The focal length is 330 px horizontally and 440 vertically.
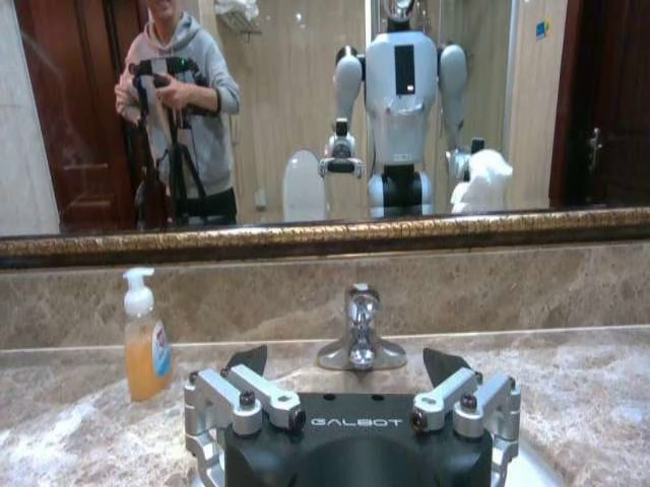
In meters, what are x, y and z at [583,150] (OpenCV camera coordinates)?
(1.178, -0.333, 1.510)

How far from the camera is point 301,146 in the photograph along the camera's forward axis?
8.910 ft

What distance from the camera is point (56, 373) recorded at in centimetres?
56.6

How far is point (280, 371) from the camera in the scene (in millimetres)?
541

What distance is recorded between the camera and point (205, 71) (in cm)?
144.3

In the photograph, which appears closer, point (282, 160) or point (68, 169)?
point (68, 169)

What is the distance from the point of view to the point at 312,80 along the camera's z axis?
2.64m

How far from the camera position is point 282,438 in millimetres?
117

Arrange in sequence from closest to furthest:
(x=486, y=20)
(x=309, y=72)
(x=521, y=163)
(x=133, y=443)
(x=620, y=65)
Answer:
(x=133, y=443)
(x=620, y=65)
(x=521, y=163)
(x=486, y=20)
(x=309, y=72)

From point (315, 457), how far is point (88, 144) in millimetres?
2057

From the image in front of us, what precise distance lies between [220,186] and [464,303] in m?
1.25

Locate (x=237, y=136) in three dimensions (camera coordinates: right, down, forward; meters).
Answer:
(-0.715, -0.636, 2.515)

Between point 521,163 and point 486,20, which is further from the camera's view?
point 486,20

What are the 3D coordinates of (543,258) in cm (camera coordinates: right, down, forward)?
(37.3, 1.6, 56.7)

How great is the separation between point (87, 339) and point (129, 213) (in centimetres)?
130.9

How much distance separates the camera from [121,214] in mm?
1748

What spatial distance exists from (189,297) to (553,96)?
187.9 centimetres

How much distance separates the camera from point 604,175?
142.8 centimetres

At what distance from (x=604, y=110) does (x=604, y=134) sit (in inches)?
3.05

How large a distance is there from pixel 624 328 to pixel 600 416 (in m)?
0.24

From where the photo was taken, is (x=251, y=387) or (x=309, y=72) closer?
(x=251, y=387)

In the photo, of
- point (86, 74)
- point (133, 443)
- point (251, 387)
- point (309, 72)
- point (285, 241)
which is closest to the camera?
point (251, 387)

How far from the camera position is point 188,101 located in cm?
132.4
